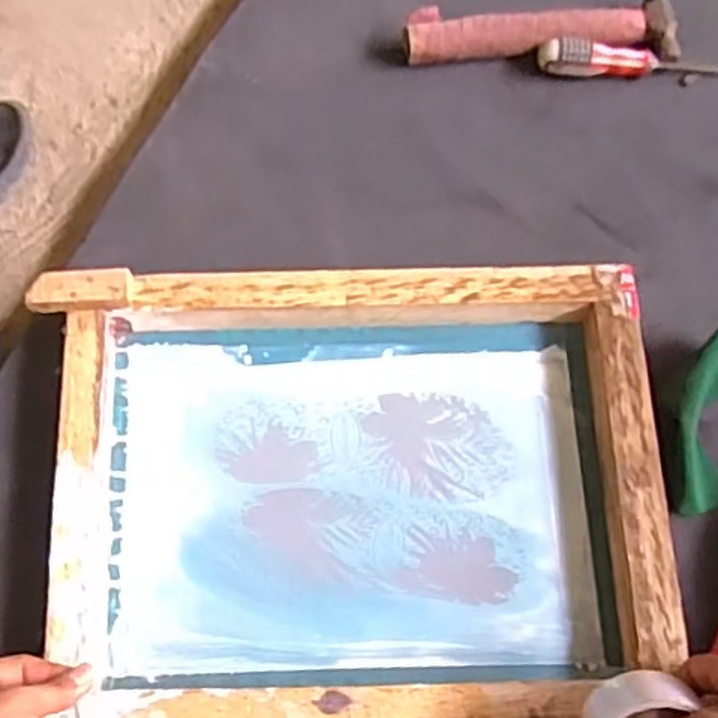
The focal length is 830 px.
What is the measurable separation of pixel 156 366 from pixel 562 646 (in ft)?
1.326

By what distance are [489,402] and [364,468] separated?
0.120 meters

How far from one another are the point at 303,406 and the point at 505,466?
0.577 feet

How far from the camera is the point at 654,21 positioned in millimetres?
865

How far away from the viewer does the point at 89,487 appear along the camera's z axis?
25.33 inches

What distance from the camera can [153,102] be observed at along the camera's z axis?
896 mm

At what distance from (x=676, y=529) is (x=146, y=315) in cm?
46.8

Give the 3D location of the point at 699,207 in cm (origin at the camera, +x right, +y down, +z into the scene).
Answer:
(29.3, -12.4, 77.6)

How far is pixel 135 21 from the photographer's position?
3.076 feet

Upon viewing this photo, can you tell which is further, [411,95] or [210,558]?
[411,95]

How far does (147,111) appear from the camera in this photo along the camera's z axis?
89.0 cm

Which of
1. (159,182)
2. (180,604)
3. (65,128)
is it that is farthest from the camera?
(65,128)

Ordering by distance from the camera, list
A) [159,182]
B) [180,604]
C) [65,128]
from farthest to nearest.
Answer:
1. [65,128]
2. [159,182]
3. [180,604]

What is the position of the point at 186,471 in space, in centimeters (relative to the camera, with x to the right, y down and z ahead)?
(-14.3, 9.5, 67.7)

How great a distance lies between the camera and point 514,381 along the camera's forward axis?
0.724m

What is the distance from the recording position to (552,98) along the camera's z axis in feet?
2.801

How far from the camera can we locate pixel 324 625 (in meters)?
0.634

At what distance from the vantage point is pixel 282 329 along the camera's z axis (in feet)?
2.388

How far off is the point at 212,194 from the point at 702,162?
447 mm

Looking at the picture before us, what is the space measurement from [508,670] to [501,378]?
0.798ft

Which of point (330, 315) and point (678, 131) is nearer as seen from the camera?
point (330, 315)

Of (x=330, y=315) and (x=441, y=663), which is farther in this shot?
(x=330, y=315)

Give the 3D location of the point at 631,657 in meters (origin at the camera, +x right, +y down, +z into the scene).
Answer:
(0.201, 0.222, 0.604)
